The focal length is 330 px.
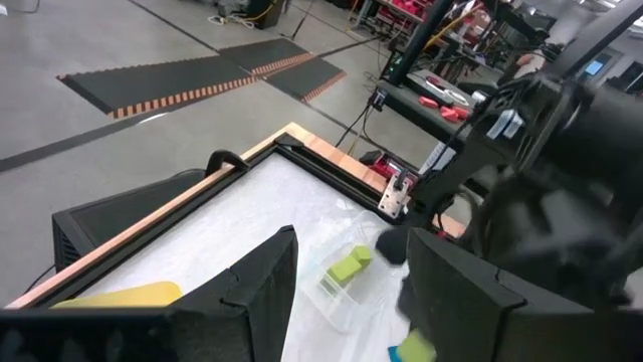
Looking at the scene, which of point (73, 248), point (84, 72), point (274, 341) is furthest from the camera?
point (84, 72)

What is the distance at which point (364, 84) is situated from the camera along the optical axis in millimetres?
3945

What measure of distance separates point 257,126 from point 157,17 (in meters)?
1.77

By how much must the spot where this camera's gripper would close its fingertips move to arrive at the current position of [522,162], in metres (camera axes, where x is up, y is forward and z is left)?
(0.033, 0.103, -0.121)

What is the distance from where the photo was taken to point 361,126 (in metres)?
3.08

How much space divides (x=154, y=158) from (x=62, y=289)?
153.3 cm

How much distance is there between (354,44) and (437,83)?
4169 millimetres

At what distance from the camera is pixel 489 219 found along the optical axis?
229 millimetres

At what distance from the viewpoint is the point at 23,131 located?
1.57 metres

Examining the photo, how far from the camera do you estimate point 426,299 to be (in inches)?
3.57

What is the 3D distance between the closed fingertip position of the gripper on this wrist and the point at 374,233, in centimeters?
61.0

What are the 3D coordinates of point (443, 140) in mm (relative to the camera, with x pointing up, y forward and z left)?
(138, 1028, -377)

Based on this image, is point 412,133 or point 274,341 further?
point 412,133

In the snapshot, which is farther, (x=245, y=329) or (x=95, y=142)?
(x=95, y=142)

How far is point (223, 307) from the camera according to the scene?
0.190 ft

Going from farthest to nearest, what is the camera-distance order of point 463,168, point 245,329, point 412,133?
point 412,133 → point 463,168 → point 245,329

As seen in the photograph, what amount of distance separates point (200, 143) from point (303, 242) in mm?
1611

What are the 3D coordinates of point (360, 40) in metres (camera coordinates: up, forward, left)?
(2.325, 5.267, -0.581)

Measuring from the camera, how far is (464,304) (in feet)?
0.23

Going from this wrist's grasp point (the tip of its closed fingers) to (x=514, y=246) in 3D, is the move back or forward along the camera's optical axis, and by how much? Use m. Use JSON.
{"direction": "forward", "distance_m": 0.074}

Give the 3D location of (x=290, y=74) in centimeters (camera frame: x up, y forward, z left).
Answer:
(111.3, 331.9, 34.2)

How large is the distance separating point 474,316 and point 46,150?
2.01 m

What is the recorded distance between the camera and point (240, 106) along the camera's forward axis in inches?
98.69

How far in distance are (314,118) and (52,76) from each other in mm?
1791

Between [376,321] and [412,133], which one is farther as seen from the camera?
[412,133]

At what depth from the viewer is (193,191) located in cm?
57.4

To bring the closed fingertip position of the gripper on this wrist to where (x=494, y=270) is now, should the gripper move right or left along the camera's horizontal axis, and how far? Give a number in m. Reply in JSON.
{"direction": "right", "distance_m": 0.029}
